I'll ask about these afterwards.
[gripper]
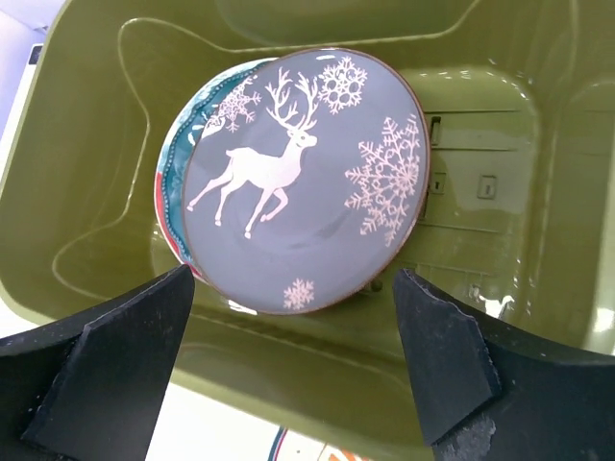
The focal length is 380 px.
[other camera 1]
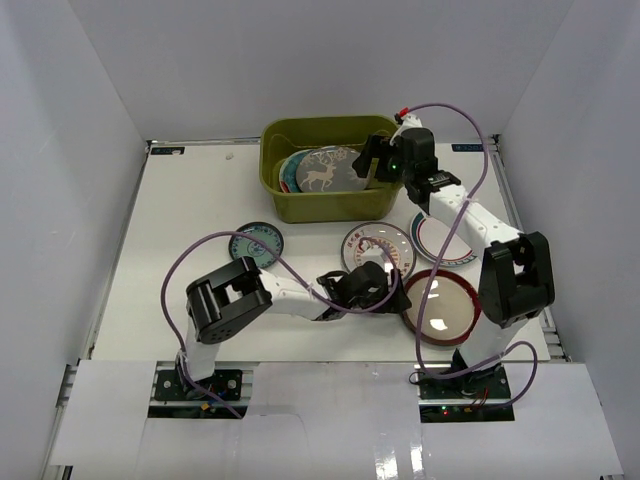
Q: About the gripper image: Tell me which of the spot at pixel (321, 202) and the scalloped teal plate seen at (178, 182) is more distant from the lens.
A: The scalloped teal plate seen at (178, 182)
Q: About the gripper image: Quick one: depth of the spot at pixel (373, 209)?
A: 26.1 cm
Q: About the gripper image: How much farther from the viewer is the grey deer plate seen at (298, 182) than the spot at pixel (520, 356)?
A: 23.2 cm
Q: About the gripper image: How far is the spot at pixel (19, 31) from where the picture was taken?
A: 64.0 cm
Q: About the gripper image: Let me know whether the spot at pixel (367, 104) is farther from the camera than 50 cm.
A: No
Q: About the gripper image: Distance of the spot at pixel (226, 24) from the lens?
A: 32.5 cm
